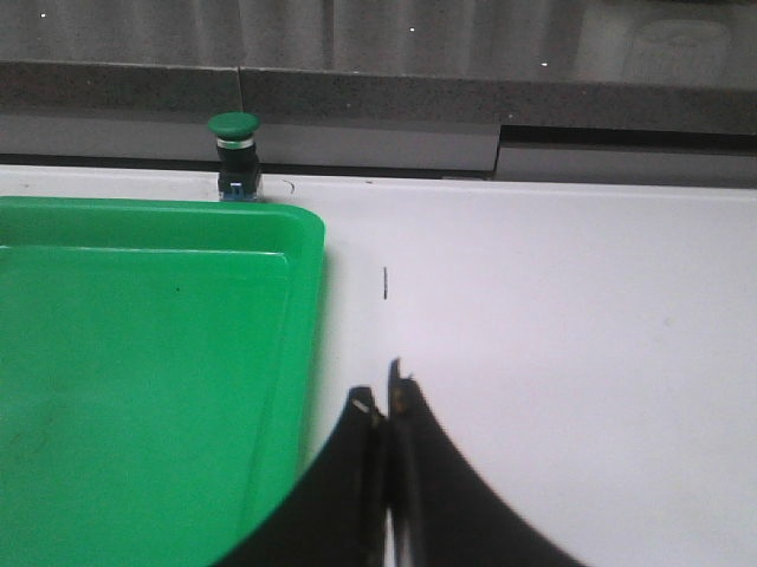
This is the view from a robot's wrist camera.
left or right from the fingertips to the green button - Left.
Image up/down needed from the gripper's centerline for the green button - Up.
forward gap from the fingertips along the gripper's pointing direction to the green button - 13.5in.
